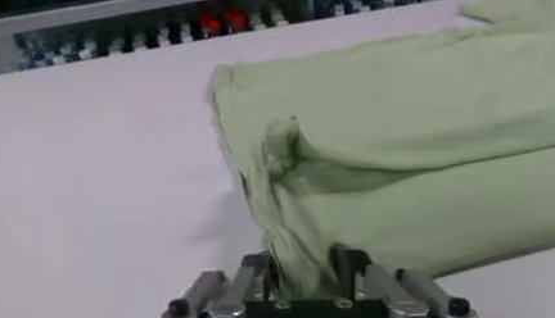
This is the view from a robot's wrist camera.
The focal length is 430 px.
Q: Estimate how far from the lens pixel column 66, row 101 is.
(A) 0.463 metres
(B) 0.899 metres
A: A
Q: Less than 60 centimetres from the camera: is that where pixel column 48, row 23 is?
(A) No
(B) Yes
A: A
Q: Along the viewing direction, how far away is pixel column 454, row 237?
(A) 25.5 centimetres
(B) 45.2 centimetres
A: A
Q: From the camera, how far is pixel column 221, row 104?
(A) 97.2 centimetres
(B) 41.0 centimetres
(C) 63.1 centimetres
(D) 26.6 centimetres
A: B
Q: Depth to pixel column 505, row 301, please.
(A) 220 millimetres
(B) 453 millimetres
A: A
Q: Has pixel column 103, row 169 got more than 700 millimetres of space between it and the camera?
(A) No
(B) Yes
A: A
